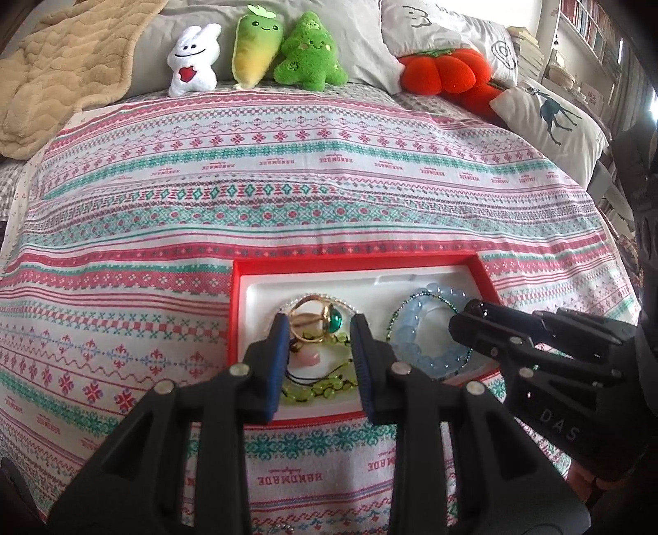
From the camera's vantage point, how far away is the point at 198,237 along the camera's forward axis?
0.188 meters

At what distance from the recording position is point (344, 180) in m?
0.269

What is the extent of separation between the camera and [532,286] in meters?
0.213

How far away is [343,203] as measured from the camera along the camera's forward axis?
22.6cm

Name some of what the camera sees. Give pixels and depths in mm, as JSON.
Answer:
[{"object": "patterned bedspread", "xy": [329, 185], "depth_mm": 247}, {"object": "green stone", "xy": [335, 319], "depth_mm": 136}]

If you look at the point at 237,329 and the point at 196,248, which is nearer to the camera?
the point at 237,329

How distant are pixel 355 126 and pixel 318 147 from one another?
7.6 centimetres

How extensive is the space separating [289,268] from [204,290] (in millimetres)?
74

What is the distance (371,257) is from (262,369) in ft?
0.328

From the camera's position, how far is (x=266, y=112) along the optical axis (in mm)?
304

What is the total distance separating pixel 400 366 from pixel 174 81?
595mm

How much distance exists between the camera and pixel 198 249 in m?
0.184

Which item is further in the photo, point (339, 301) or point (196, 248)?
point (196, 248)

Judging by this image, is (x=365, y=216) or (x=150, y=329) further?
(x=365, y=216)

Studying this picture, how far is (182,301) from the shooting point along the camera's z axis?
0.165 meters

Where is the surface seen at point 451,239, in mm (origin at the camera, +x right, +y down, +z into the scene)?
(135, -20, 230)

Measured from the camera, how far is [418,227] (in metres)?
0.229

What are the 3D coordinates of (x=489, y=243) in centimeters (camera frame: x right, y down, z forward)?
(19.0, -1.8, 23.4)
